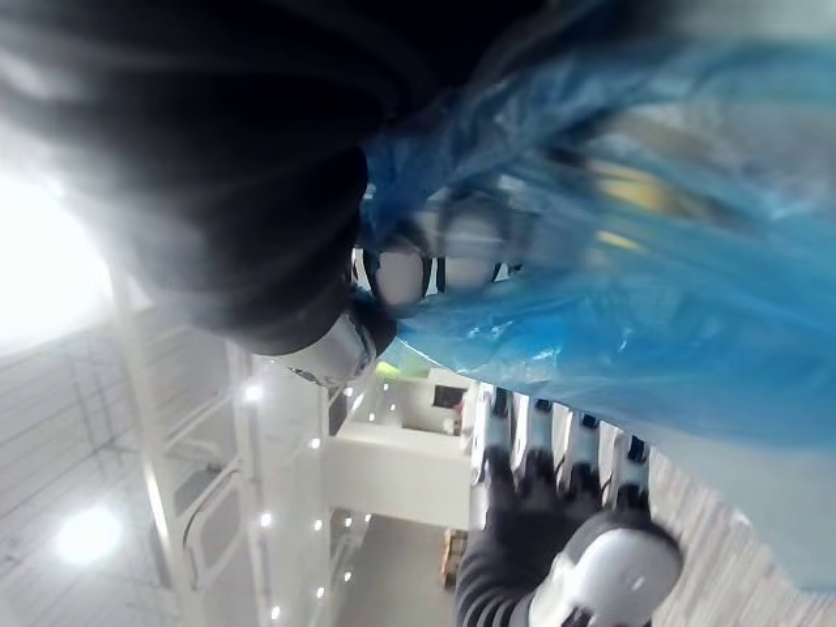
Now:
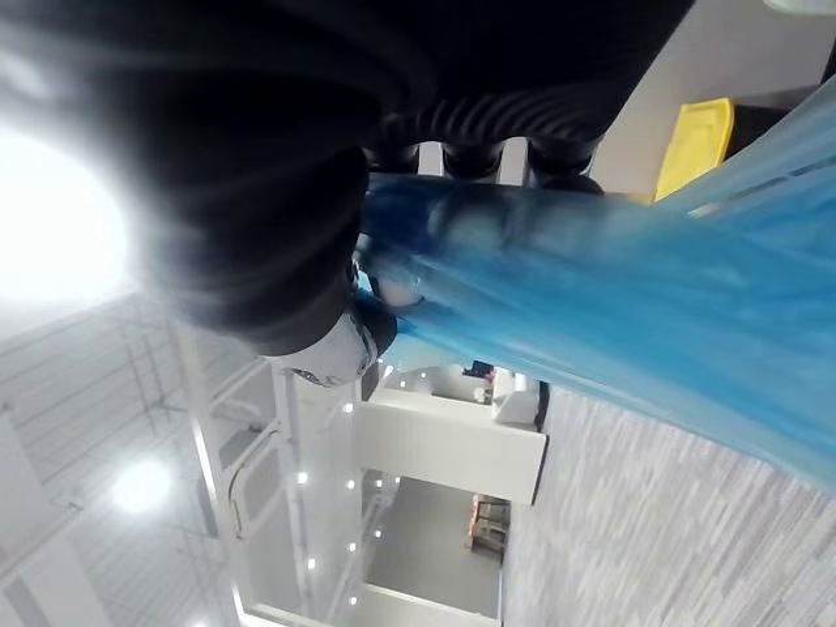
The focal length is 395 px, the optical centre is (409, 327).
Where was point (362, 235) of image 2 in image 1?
hidden
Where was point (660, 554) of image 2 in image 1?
hidden
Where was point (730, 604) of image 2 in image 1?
out of view
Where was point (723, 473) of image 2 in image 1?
[675, 497]
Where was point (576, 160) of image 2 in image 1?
moved
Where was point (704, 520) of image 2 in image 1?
hidden
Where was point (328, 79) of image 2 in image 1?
on the gripper
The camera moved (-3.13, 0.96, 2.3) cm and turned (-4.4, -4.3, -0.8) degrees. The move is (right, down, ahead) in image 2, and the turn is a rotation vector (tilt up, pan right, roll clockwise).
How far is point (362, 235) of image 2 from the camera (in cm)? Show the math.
Match in image 1: hidden, so can't triangulate
Depth by eye: about 10.0 cm
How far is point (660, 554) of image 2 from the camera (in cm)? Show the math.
Match in image 1: hidden, so can't triangulate
Depth by eye: about 167.7 cm
